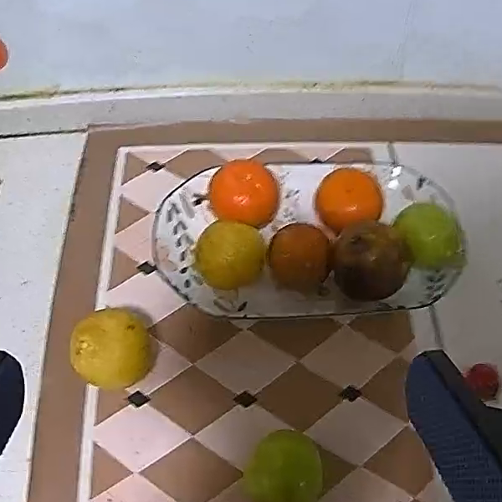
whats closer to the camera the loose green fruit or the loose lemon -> The loose green fruit.
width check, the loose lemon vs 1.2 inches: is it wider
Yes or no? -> Yes.
